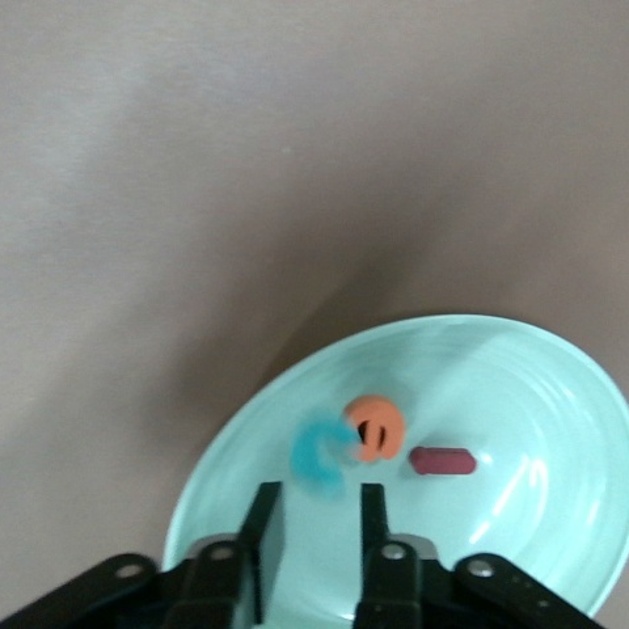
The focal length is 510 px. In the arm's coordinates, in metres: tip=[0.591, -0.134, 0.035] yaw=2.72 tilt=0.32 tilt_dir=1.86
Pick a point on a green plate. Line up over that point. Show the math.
Green plate: at (558, 380)
Going straight down, the gripper lands at: (308, 459)
Error right in the image ≈ 0.099 m
Error up in the image ≈ 0.024 m
Image right, in the arm's axes = (cos(yaw), sin(yaw)) = (cos(2.72), sin(2.72)) = (-0.912, 0.409)
Image up, in the arm's axes = (-sin(yaw), cos(yaw)) = (-0.409, -0.912)
Move = error right · image right + error up · image up = 0.099 · (-0.912, 0.409) + 0.024 · (-0.409, -0.912) = (-0.100, 0.019) m
Target = tip + move = (0.591, -0.134) + (-0.100, 0.019) = (0.491, -0.115) m
Distance to move = √((-0.100)² + 0.019²) = 0.102 m
Lined up before the move (within 0.02 m)? 0.102 ≥ 0.02, so no
